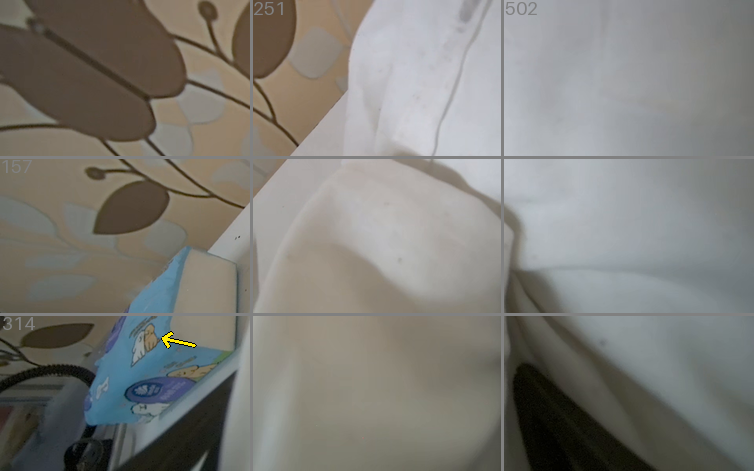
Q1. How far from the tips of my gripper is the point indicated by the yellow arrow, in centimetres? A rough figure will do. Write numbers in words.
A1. twenty-one centimetres

